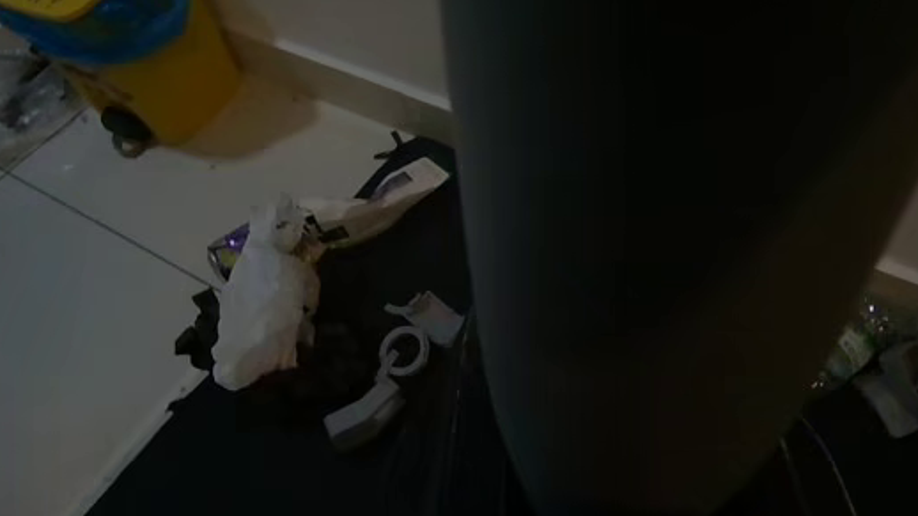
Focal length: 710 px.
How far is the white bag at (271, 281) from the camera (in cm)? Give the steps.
True span ≈ 16.2 cm
Endpoints: (258, 378), (283, 197)
Apparent span = √((283 − 258)² + (378 − 197)²) = 183 px
Depth = focal length × true span / apparent span = 710 × 16.2 / 183 = 62.9 cm
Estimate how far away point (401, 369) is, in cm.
62.6
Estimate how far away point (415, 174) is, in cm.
73.0
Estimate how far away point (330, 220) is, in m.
0.685
